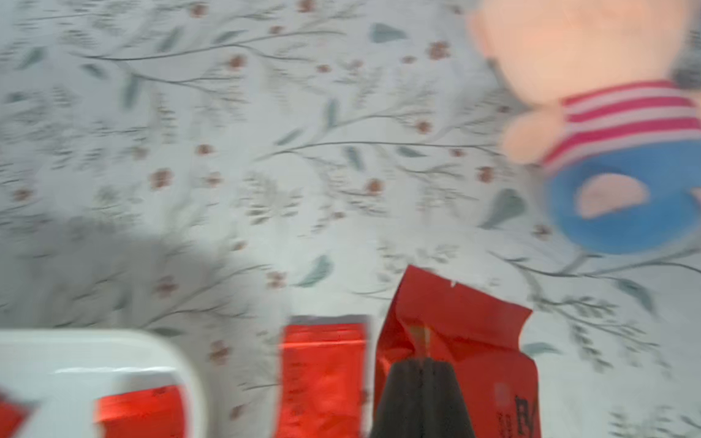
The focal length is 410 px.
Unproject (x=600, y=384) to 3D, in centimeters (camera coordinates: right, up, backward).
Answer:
(13.9, -8.5, -22.3)

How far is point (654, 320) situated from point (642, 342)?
0.044 ft

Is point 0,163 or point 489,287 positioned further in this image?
point 0,163

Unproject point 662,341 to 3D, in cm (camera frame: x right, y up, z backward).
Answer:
(17.4, -6.4, -21.5)

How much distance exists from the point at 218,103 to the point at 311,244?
0.472 feet

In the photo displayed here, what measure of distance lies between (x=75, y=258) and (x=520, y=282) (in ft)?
1.088

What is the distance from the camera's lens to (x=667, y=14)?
16.9cm

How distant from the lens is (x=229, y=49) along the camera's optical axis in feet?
1.190

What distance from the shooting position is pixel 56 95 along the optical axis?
41.4 cm

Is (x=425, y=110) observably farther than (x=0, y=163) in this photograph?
No

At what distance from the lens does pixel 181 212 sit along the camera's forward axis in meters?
0.340

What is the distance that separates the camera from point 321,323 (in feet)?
0.937

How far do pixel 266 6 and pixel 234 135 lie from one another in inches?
4.57

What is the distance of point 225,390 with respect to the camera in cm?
29.8

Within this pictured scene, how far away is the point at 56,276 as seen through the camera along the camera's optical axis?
1.194ft

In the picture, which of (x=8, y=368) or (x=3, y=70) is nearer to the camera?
(x=8, y=368)

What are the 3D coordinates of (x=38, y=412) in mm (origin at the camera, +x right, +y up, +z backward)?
(-180, -103, -299)

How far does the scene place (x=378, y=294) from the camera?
0.906 ft

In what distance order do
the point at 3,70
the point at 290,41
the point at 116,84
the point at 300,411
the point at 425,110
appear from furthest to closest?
the point at 3,70 → the point at 116,84 → the point at 290,41 → the point at 425,110 → the point at 300,411

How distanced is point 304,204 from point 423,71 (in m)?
0.128

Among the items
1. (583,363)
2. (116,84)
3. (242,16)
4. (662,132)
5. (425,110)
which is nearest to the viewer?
(662,132)

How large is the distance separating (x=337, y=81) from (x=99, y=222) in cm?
21.2

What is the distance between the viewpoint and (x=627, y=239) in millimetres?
188
